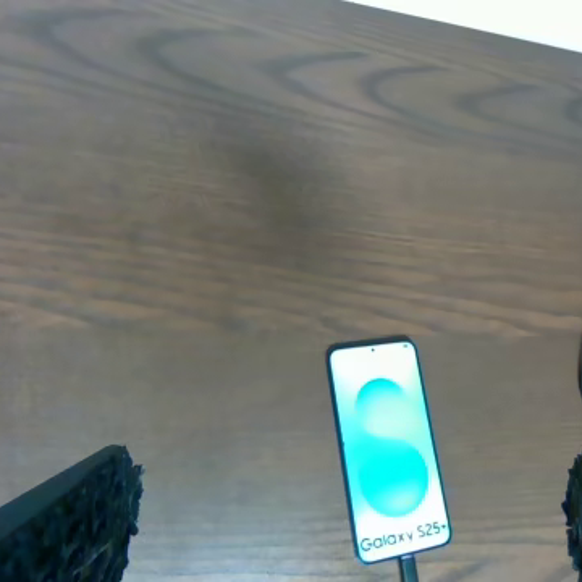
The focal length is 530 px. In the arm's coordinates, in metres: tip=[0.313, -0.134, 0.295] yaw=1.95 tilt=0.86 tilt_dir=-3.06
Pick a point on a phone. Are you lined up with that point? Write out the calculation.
Phone: pixel (380, 409)
Going straight down, the gripper lands at: (218, 482)
Offset right in the picture ≈ 0.117 m
Offset up in the picture ≈ 0.055 m
Picture right, in the arm's axes = (cos(yaw), sin(yaw)) = (cos(1.95), sin(1.95)) = (-0.370, 0.929)
Picture up, in the arm's axes = (-sin(yaw), cos(yaw)) = (-0.929, -0.370)
Move = offset right × picture right + offset up × picture up = 0.117 × (-0.370, 0.929) + 0.055 × (-0.929, -0.370) = (-0.094, 0.088) m
Target = tip + move = (0.313, -0.134) + (-0.094, 0.088) = (0.219, -0.046) m
Length of the move = √((-0.094)² + 0.088²) = 0.129 m
Lined up (within 0.02 m)? 0.129 ≥ 0.02, so no
